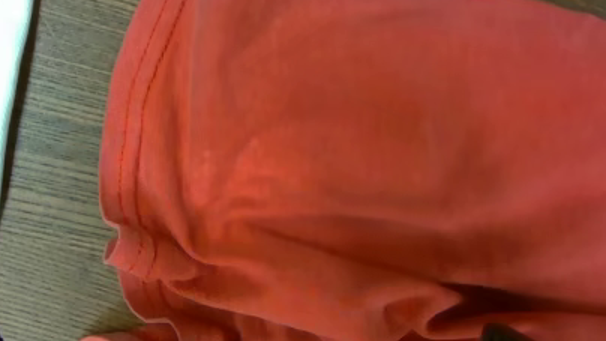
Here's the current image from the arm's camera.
If you stretched a string from pixel 218,29 straight to pixel 453,129, how long would it be?
[A] 10cm [B] 20cm
Answer: A
Can you see whether pixel 453,129 or pixel 218,29 is farther from the camera?
[A] pixel 218,29 [B] pixel 453,129
Answer: B
Give the depth of pixel 324,332 relative to the camera.
[A] 34cm [B] 19cm
Answer: B
Please determine how far apart pixel 155,144 and pixel 285,122 are.
[A] 1cm [B] 5cm [C] 3cm [D] 2cm
Answer: B
What's the distance from my viewpoint to pixel 417,12?
[A] 19cm [B] 37cm
Answer: A
Please give distance of pixel 417,12 from pixel 432,144.
[A] 5cm [B] 8cm
Answer: A
Give the depth of pixel 432,144 relative to the camera.
[A] 5cm [B] 20cm [C] 10cm [D] 2cm
Answer: B
